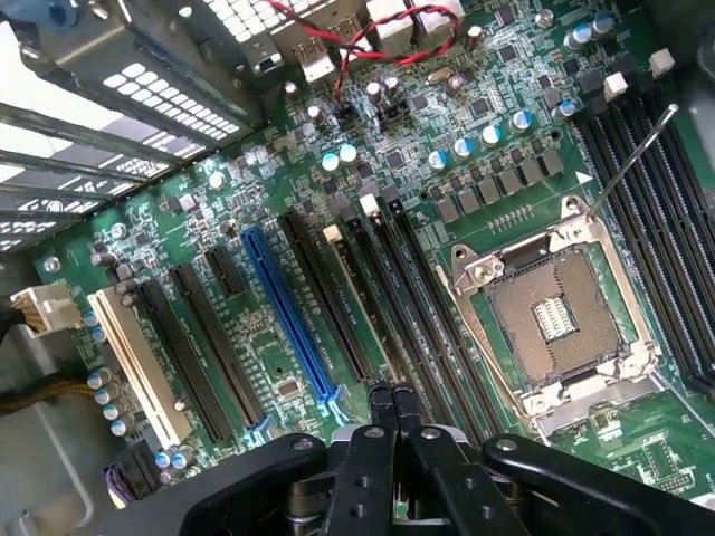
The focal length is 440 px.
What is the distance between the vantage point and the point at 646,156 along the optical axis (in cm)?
19.6

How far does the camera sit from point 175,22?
13.6 cm

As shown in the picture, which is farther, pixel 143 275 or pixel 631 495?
pixel 143 275

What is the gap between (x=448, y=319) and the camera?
211 millimetres

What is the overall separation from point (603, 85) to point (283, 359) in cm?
19.6

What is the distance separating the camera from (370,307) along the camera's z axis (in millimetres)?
216

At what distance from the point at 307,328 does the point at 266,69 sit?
0.121 meters

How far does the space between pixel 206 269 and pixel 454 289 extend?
12.4 cm

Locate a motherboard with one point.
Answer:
(280, 280)

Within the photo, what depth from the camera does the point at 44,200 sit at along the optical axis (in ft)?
0.600

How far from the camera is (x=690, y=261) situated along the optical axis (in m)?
0.199

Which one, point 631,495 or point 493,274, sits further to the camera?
point 493,274

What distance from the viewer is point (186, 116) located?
0.536 feet

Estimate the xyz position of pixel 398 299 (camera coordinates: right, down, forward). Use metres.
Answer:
(0.020, 0.013, 0.215)

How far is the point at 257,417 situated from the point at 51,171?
0.465ft

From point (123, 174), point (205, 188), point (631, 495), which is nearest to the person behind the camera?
point (631, 495)

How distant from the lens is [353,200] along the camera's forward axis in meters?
0.213

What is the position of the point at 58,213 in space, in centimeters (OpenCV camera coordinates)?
(-13.9, -2.8, 20.3)
